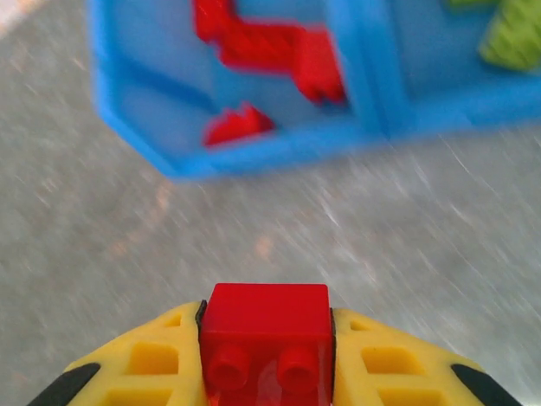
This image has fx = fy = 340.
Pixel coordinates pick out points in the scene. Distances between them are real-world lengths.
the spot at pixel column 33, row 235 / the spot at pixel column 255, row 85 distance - 331 millimetres
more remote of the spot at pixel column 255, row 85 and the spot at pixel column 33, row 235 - The spot at pixel column 33, row 235
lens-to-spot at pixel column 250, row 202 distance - 281 millimetres
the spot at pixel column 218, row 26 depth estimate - 267 millimetres
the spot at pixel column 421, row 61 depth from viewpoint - 222 millimetres
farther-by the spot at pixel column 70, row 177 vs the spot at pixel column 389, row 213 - 141 millimetres
